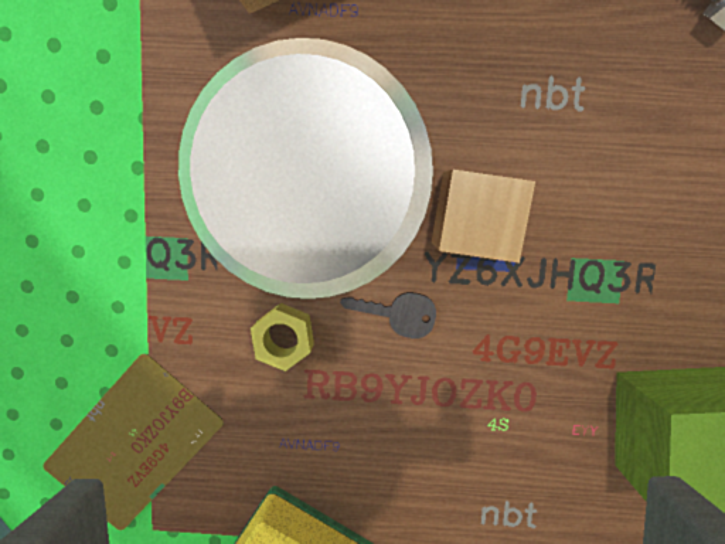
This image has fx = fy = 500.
Input: Under 0.059 meters from the camera, the can located at (305, 167)? Yes or no?
Output: No.
Input: Under 0.3 meters from the camera, the nut located at (276, 352)? Yes or no?
Output: Yes.
Input: Under 0.56 meters from the camera, the key located at (401, 313)? Yes or no?
Output: Yes.
Input: Under 0.1 meters from the camera, the card located at (135, 439)? Yes or no?
Output: No.
Input: Under 0.28 meters from the camera, the block located at (482, 214)? Yes or no?
Output: Yes.
Input: Under 0.1 meters from the camera, point (115, 72)? Yes or no?
Output: No.
Input: Looking at this photo, is point (517, 206) or point (633, 493) farther from where the picture was taken?
Output: Point (633, 493) sits farther back.
